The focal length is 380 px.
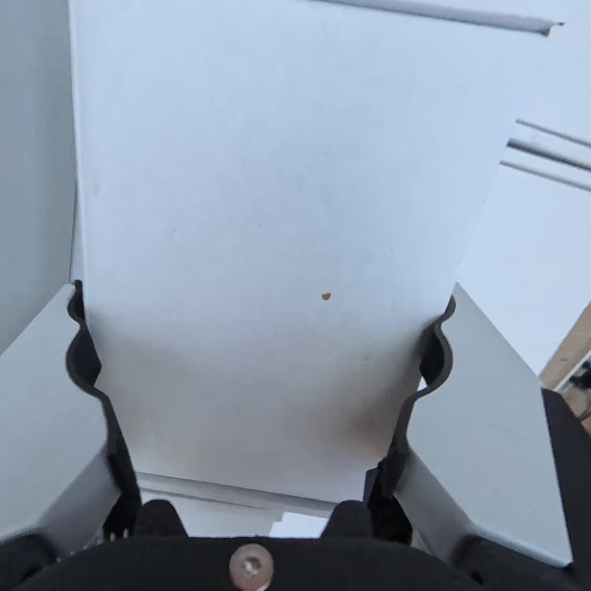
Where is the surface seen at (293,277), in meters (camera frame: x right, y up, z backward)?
(-0.001, 0.005, -0.103)

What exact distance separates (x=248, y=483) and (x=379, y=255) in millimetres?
93

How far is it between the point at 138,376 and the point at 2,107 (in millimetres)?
79

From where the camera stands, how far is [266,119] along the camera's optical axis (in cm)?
8.7

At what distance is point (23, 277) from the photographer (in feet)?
0.375

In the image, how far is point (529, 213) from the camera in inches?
6.66

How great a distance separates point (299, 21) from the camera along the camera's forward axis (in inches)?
3.15

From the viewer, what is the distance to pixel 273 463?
0.130m

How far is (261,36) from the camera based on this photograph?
0.081m

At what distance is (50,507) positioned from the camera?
0.185ft

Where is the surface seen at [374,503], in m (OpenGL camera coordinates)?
(0.018, -0.051, -0.093)

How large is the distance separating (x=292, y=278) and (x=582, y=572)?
0.076 meters

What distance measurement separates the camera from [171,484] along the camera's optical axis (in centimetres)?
13.3

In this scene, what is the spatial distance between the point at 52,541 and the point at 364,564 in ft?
0.159

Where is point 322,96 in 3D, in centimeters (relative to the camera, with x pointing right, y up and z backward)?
(0.5, 4.4, -8.6)

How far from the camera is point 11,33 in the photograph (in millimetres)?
85
